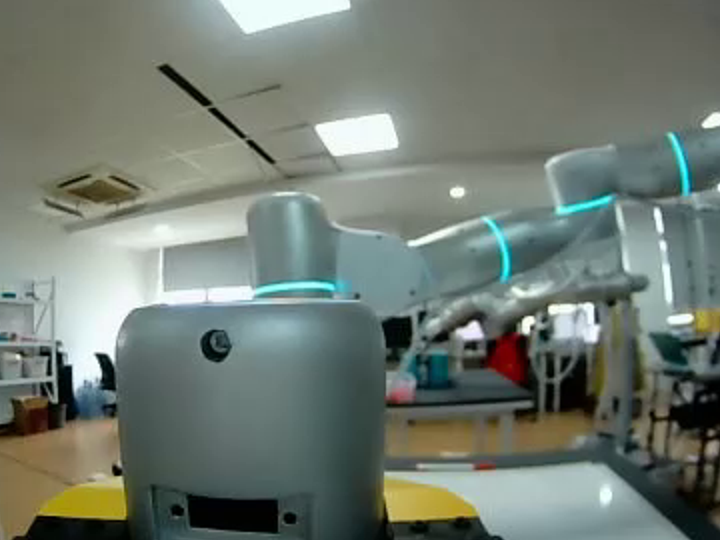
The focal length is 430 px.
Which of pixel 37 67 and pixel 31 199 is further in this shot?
pixel 31 199

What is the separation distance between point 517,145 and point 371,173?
4.771 feet

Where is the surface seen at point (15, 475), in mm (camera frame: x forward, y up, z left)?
(1958, -1440, 2329)

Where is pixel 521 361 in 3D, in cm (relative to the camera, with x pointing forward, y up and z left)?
(409.9, -89.0, -169.4)

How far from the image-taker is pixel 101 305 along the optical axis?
483.1 centimetres

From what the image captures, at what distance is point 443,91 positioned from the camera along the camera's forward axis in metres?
2.83

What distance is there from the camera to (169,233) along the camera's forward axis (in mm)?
5071

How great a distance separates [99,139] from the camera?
9.103ft

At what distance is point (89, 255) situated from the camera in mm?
4757

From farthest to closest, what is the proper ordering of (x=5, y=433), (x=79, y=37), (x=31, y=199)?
(x=31, y=199) → (x=5, y=433) → (x=79, y=37)

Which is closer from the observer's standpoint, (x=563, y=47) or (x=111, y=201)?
(x=563, y=47)

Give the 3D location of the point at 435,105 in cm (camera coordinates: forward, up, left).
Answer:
(303.5, 124.3, -61.3)

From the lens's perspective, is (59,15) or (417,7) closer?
(59,15)

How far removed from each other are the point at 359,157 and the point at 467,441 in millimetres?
2706

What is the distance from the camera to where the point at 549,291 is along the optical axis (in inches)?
61.44

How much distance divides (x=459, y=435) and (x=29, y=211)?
5.28 m

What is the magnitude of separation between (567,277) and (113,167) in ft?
12.00

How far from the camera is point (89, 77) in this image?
203.2 cm

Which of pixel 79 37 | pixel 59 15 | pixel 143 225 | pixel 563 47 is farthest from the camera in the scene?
pixel 143 225

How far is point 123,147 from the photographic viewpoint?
9.839 ft

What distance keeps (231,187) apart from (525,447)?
3.75 metres

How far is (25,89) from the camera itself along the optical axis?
1.90 meters

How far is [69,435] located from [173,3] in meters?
3.97
